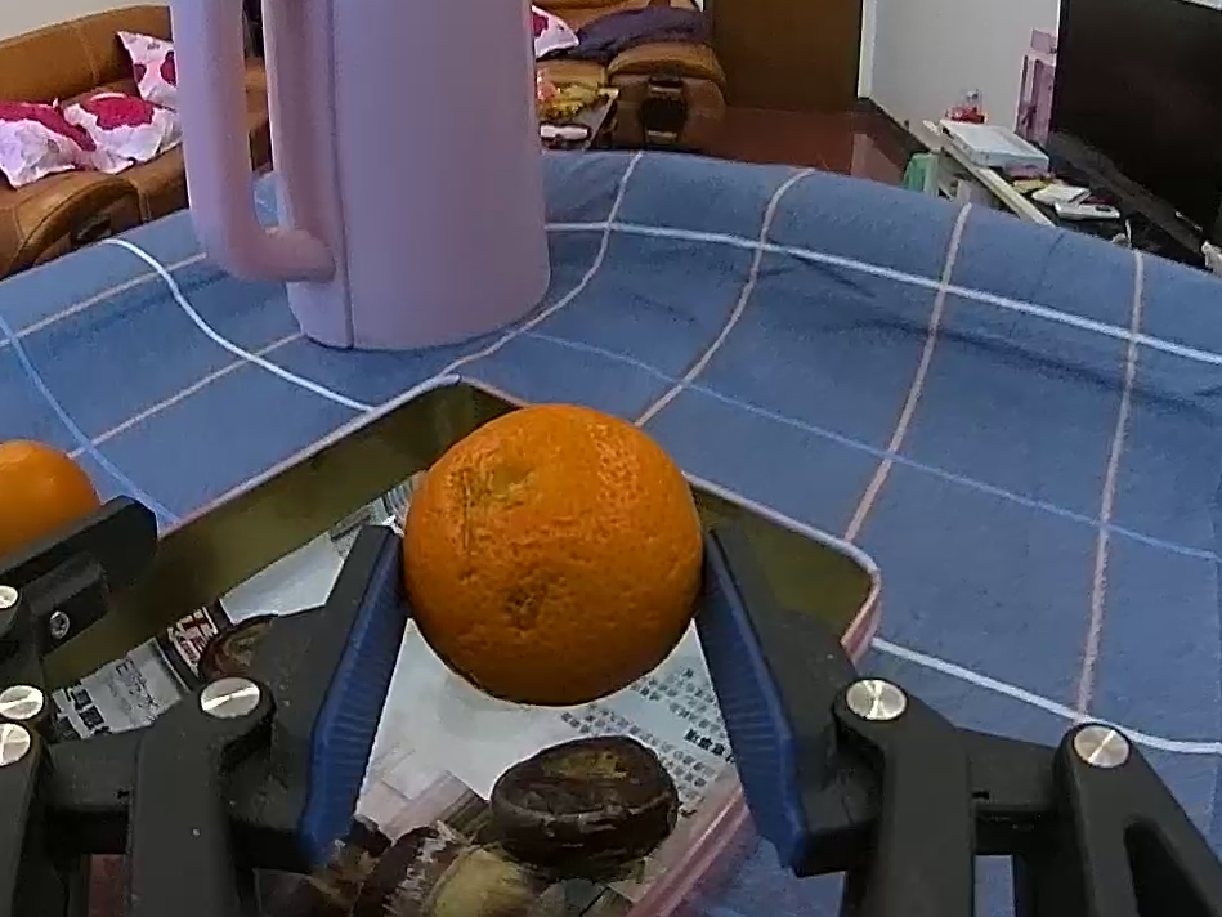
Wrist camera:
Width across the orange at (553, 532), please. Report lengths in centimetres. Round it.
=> 4cm
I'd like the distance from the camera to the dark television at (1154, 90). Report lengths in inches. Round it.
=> 49in
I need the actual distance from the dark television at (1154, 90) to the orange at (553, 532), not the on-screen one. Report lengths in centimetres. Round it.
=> 180cm
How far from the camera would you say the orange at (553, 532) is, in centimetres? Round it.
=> 10cm
